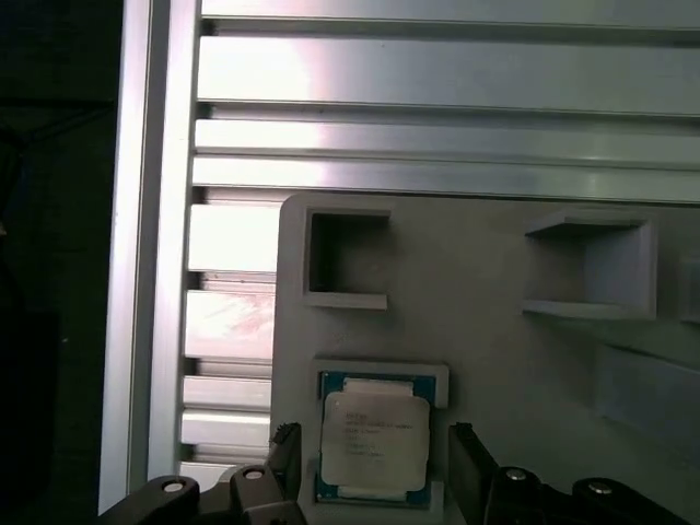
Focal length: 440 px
What's the depth to the cpu @ [373, 439]? A rough figure will do. Spell it out.
Answer:
seventeen centimetres
What's the depth to point [107, 69]? A rough figure will do. Spell it out.
Answer:
one hundred three centimetres
What's the depth to point [298, 201]? A rough figure will do. Spell it out.
Answer:
nineteen centimetres
What's the depth to point [382, 325]? A rough figure will do. Spell it out.
Answer:
nineteen centimetres
What's the depth to point [26, 193]? A rough figure will do. Spell it out.
Answer:
one hundred four centimetres
What's the depth to point [557, 440]? A rough figure will do. Spell it out.
Answer:
nineteen centimetres
Judging by depth only, is point [399, 325] nearer to the viewer than point [85, 212]?
Answer:
yep
What's the as-the-crow-flies distance from point [382, 325] to the cpu @ [373, 439]? A rough figure will do. Spell it out.
Answer:
five centimetres
